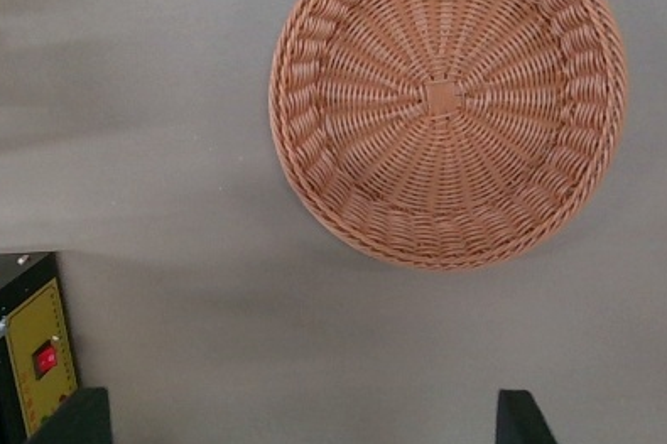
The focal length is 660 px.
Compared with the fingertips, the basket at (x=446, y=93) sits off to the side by 9.3 cm to the right.
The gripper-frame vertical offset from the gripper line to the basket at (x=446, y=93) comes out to 6.6 cm up.
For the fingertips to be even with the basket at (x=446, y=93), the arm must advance 43.1 cm.
